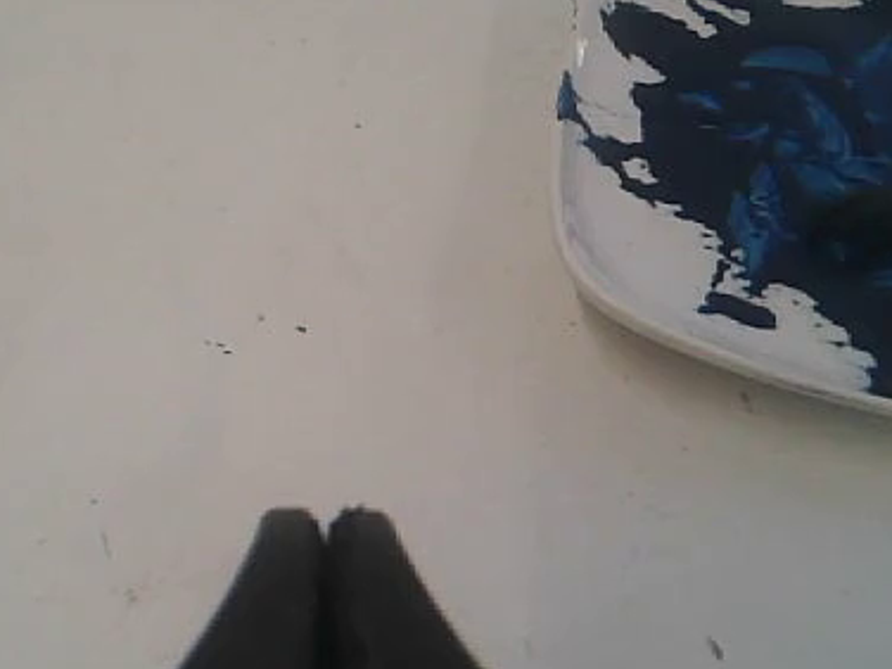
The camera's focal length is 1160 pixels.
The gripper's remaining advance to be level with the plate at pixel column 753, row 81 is 300 mm.
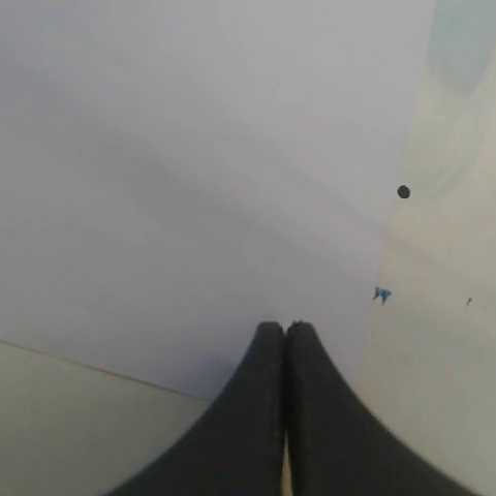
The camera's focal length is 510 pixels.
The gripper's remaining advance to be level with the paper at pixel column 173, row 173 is 26 mm.
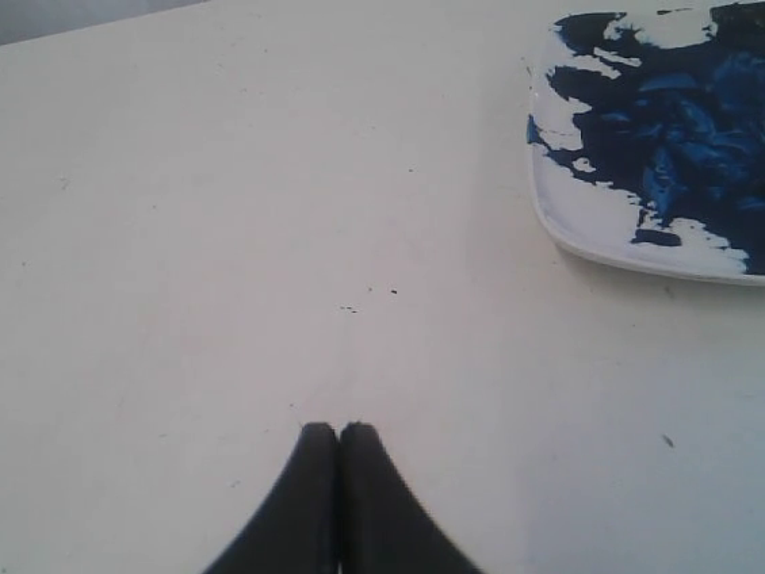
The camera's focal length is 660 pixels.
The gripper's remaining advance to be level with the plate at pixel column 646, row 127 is 268 mm.
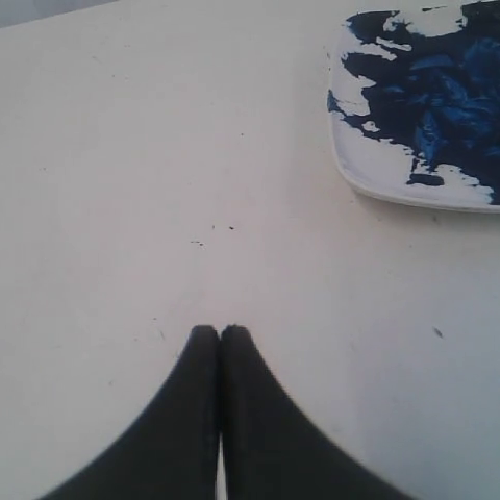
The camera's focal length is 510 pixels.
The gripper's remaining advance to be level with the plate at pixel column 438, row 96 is 271 mm.
